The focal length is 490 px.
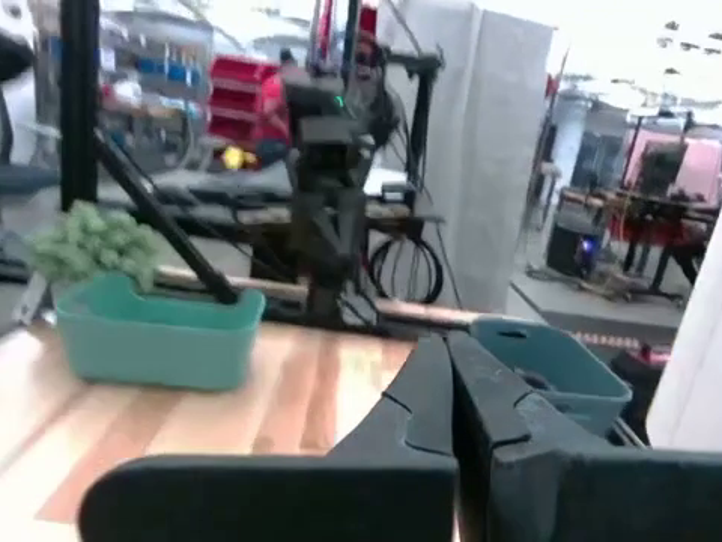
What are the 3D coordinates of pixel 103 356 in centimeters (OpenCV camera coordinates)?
(-26.9, 8.9, 52.1)

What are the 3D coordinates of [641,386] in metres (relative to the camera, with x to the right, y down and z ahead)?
(1.175, 0.482, 1.965)

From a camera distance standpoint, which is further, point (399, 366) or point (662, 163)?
point (662, 163)

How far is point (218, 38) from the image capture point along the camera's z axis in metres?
4.366

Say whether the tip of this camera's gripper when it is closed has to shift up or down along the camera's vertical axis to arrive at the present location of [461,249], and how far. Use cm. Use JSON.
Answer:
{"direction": "up", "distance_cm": 12.6}

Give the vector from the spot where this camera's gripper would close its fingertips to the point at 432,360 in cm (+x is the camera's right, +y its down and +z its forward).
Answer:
(-0.4, -0.3, -2.0)

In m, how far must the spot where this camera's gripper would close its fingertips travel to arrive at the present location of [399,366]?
0.576

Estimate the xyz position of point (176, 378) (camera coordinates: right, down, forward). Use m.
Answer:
(-0.196, 0.115, 0.529)

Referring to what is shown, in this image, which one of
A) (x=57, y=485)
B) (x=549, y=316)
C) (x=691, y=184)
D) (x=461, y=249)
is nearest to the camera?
(x=57, y=485)

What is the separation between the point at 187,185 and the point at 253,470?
122.9cm

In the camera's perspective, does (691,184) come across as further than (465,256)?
Yes

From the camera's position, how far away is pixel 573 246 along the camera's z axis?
14.727 feet

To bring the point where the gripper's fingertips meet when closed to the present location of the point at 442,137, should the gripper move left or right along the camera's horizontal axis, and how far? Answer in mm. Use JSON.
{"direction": "right", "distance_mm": 349}

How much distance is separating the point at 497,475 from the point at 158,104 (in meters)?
5.074

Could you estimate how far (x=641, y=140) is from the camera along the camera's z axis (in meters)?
3.986

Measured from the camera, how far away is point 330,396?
0.575 meters

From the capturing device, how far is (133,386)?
0.535 meters

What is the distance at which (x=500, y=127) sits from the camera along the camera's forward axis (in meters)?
2.172

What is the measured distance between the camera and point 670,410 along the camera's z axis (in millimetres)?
246

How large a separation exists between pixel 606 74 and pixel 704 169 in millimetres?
1198

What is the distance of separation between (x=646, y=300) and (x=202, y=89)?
446.1cm

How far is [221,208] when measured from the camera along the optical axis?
1138 mm

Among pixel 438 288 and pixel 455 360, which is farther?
pixel 438 288

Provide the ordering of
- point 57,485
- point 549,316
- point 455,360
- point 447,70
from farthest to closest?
point 549,316 > point 447,70 > point 57,485 > point 455,360

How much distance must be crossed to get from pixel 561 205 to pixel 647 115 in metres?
1.065

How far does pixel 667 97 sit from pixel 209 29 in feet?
13.414

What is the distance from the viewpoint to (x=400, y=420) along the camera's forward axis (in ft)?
0.218
